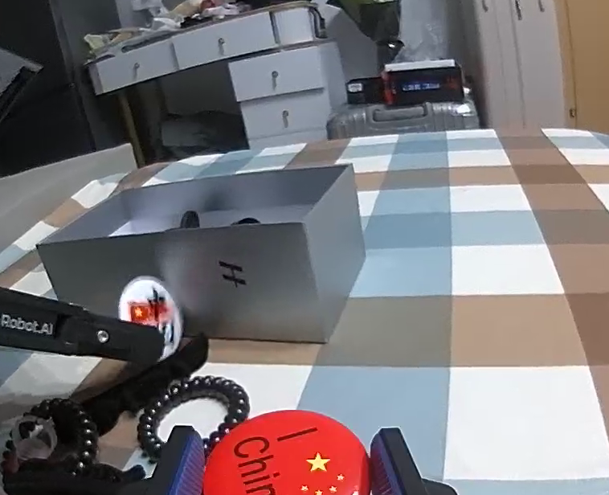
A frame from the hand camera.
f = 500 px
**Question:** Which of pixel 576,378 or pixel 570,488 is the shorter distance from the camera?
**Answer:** Pixel 570,488.

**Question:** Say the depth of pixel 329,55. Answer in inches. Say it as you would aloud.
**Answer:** Seventy-one inches.

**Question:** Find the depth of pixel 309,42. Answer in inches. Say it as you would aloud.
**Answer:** Sixty-seven inches.

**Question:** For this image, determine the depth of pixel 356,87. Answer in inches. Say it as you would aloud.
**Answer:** Sixty-three inches.

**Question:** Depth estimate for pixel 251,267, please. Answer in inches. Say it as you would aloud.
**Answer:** Nine inches.

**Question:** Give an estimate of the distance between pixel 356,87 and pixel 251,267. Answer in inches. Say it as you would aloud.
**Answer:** Fifty-eight inches.

